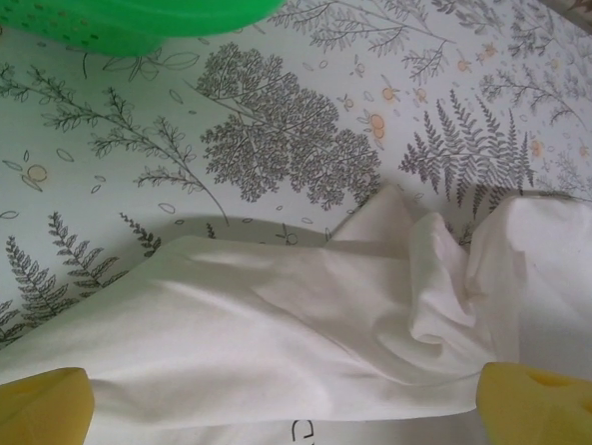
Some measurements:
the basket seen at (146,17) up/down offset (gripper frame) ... up by 0.08 m
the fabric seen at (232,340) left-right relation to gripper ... left
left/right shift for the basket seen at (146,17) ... left by 0.04 m
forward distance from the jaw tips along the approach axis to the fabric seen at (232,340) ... 0.07 m
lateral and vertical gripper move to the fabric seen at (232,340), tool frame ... left by 0.02 m; down by 0.05 m
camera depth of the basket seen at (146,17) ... 0.11 m
